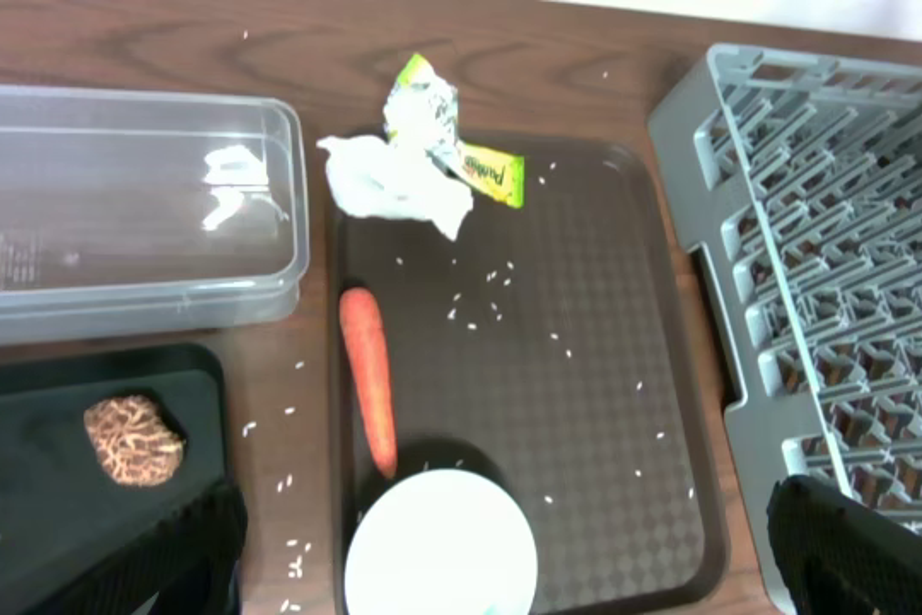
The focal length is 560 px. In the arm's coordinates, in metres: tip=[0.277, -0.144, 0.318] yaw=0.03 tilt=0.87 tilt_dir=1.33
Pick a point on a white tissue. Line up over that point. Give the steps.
White tissue: at (388, 181)
Spot straight below the gripper: (375, 517)
Error right in the image ≈ -0.011 m (as if seen from straight overhead; perspective puts the point's pixel right of the landing spot)
Error up in the image ≈ 0.254 m
Image right, in the arm's axes = (cos(yaw), sin(yaw)) = (cos(0.03), sin(0.03)) = (1.000, 0.030)
Image up, in the arm's axes = (-sin(yaw), cos(yaw)) = (-0.030, 1.000)
Move = error right · image right + error up · image up = -0.011 · (1.000, 0.030) + 0.254 · (-0.030, 1.000) = (-0.019, 0.254) m
Target = tip + move = (0.277, -0.144) + (-0.019, 0.254) = (0.258, 0.110) m
Distance to move = √((-0.019)² + 0.254²) = 0.255 m
Lined up to begin with (within 0.02 m)? 0.255 ≥ 0.02, so no
